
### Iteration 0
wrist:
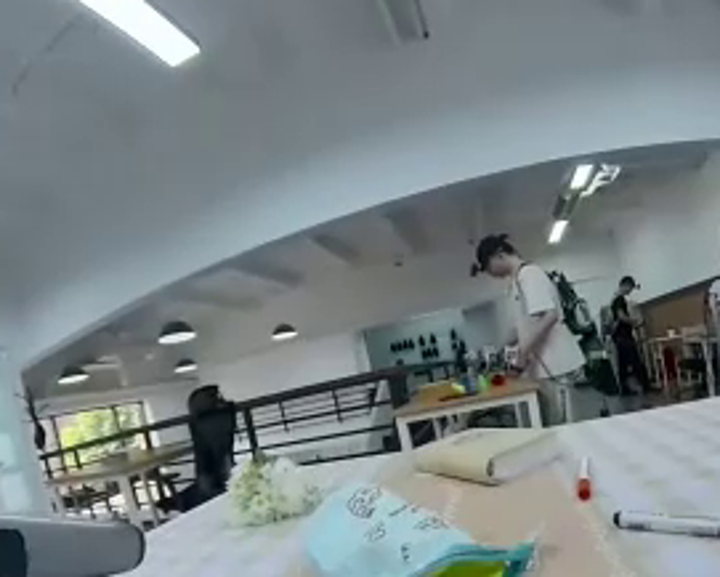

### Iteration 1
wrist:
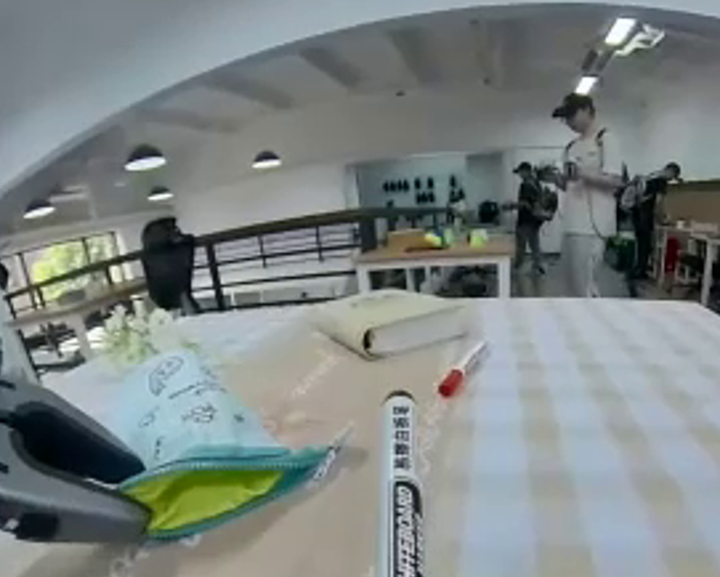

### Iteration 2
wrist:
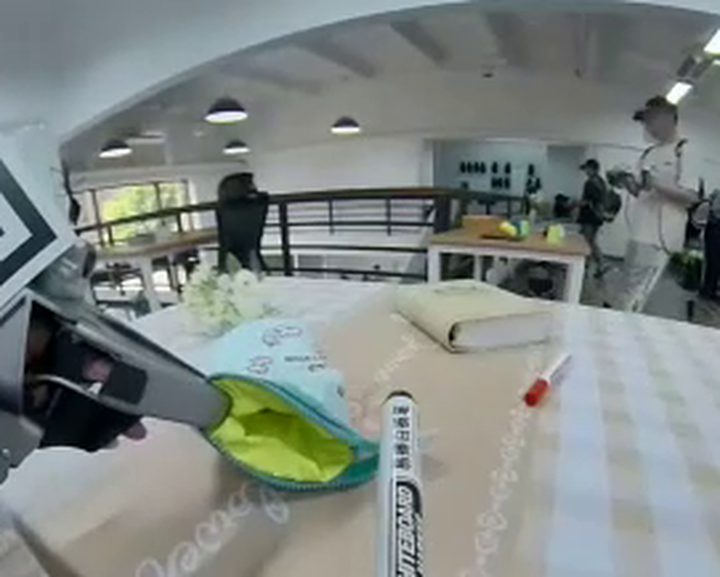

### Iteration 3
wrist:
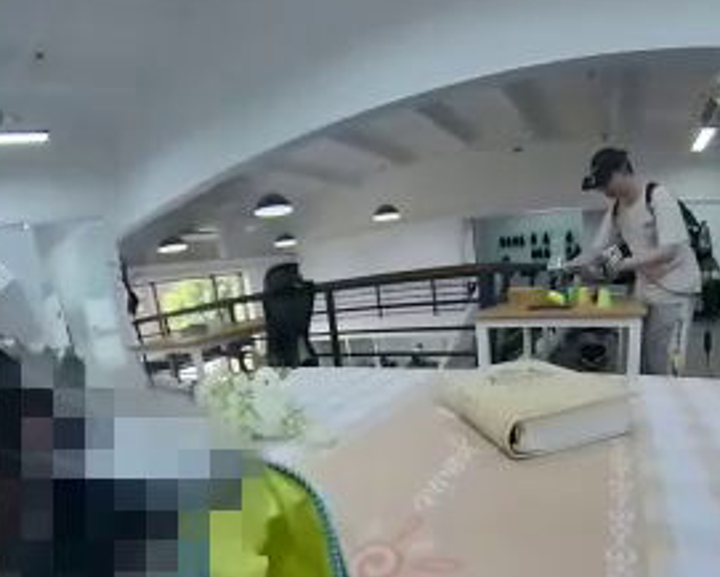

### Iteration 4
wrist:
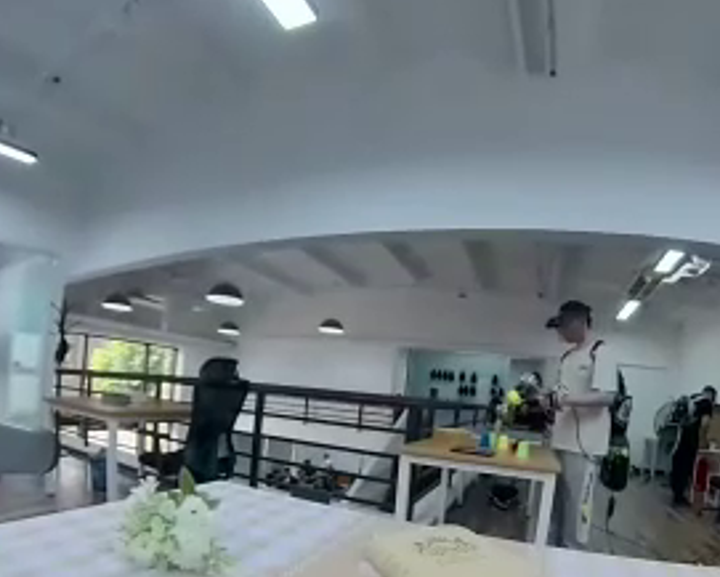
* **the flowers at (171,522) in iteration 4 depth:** 0.42 meters
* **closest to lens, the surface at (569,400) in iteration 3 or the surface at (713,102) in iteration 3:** The surface at (569,400) in iteration 3
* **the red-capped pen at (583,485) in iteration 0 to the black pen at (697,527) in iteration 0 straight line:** 0.17 meters
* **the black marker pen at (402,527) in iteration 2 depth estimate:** 0.11 meters
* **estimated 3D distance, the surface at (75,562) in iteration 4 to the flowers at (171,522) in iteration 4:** 0.14 meters
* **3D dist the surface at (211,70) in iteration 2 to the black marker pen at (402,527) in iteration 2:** 4.36 meters
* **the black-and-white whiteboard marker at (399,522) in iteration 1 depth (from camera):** 0.11 meters
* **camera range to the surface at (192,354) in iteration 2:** 0.56 meters
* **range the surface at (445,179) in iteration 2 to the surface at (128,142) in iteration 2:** 4.13 meters
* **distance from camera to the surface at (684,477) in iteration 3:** 0.26 meters
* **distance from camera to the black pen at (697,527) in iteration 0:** 0.23 meters
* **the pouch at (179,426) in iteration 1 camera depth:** 0.25 meters
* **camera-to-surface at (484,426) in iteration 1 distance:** 0.31 meters
